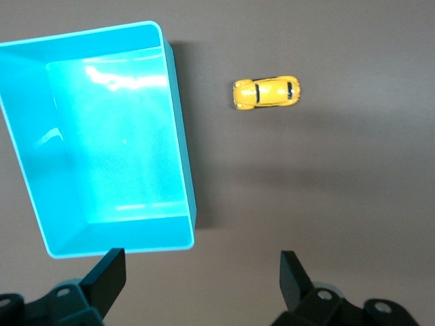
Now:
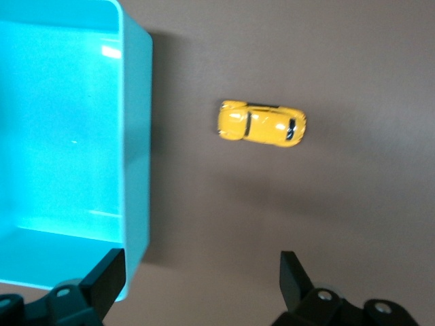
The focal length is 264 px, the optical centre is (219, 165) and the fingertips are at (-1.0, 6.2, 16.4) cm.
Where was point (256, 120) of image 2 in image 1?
[262, 90]
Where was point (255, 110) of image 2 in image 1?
[260, 82]
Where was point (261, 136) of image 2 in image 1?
[269, 101]
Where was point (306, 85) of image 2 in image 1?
[293, 56]
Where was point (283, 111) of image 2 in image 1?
[280, 79]
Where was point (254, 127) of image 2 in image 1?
[262, 95]
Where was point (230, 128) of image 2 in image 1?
[245, 101]
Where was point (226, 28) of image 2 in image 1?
[225, 28]
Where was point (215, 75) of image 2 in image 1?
[224, 64]
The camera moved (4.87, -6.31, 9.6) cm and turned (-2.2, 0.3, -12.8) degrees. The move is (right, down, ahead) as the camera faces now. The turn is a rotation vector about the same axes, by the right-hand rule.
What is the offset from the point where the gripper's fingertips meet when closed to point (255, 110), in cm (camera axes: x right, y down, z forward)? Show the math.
Same point in image 1: (260, 82)
Lens distortion: small
With the camera's turn undone = (260, 82) rotated by (2.2, -0.3, 12.8) degrees = (278, 82)
Shift in y = 82 − 110 = -28 px
Pixels from centre = 82 − 165 = -83 px
Depth = (focal length × move down − pixels from centre × move ahead) ÷ shift = (264 × (-6.31) − (-83) × 9.6) ÷ (-28) = (-1665.84 − (-796.8)) ÷ (-28) = -869.04 ÷ (-28) = 31.0 cm
Right of the camera = (x − centre x) × depth ÷ focal length = (255 − 219) × 31.0 ÷ 264 = 4.2 cm
Down from the camera = (y − centre y) × depth ÷ focal length = (110 − 165) × 31.0 ÷ 264 = -6.5 cm
Offset = (right, down, depth) − fingertips = (4.2, -6.5, 31.0) − (-1.0, 6.2, 16.4) = (5.2, -12.7, 14.6) cm
Between the fingers? no
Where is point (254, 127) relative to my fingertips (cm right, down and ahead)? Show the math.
Same point in image 1: (262, 95)
Lens distortion: small
With the camera's turn undone = (262, 95) rotated by (2.2, -0.3, 12.8) degrees = (277, 95)
Shift in y = 95 − 127 = -32 px
Pixels from centre = 95 − 165 = -70 px
Depth = (focal length × move down − pixels from centre × move ahead) ÷ shift = (264 × (-6.31) − (-70) × 9.6) ÷ (-32) = (-1665.84 − (-672)) ÷ (-32) = -993.84 ÷ (-32) = 31.1 cm
Right of the camera = (x − centre x) × depth ÷ focal length = (254 − 219) × 31.1 ÷ 264 = 4.1 cm
Down from the camera = (y − centre y) × depth ÷ focal length = (127 − 165) × 31.1 ÷ 264 = -4.5 cm
Offset = (right, down, depth) − fingertips = (4.1, -4.5, 31.1) − (-1.0, 6.2, 16.4) = (5.1, -10.7, 14.7) cm
Between the fingers? no
